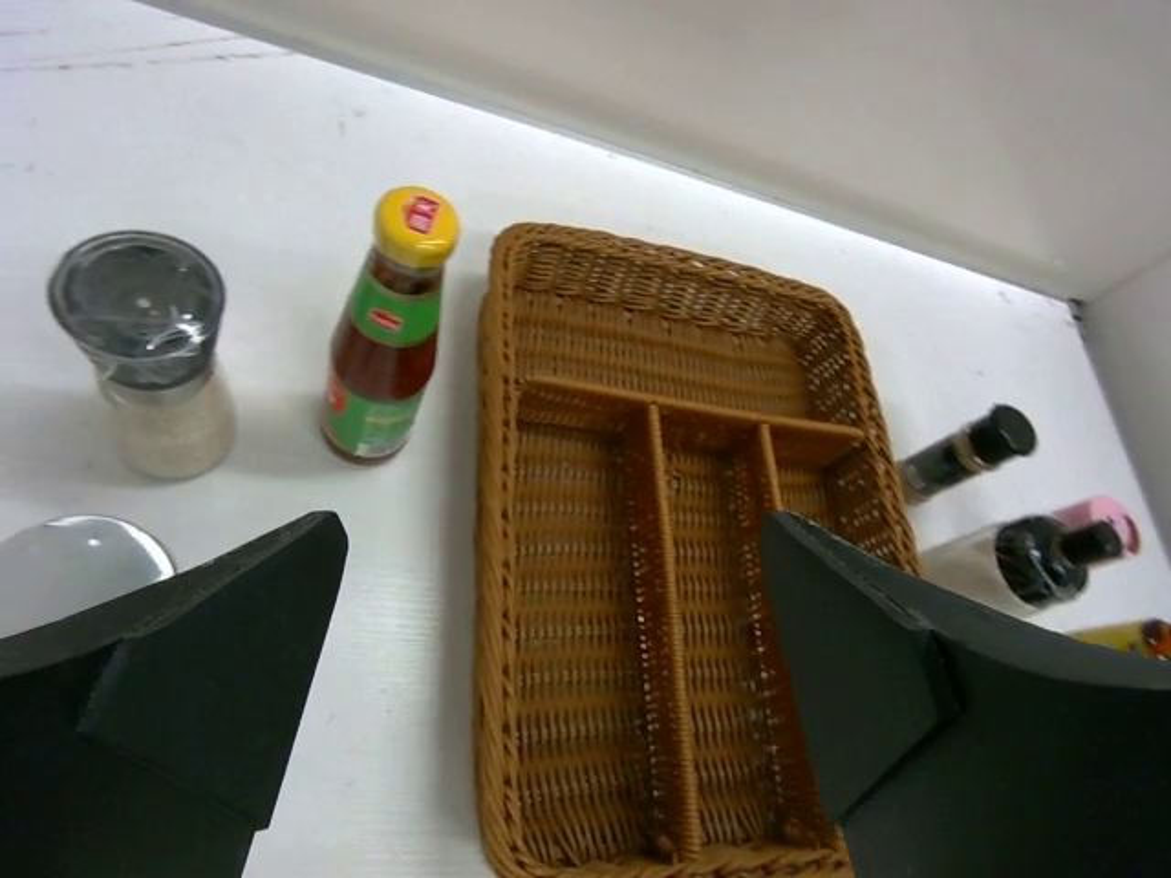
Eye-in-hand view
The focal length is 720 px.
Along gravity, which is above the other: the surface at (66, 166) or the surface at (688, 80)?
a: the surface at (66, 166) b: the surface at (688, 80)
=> b: the surface at (688, 80)
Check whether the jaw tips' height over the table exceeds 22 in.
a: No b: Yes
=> a: No
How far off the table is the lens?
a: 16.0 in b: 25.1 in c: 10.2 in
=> a: 16.0 in
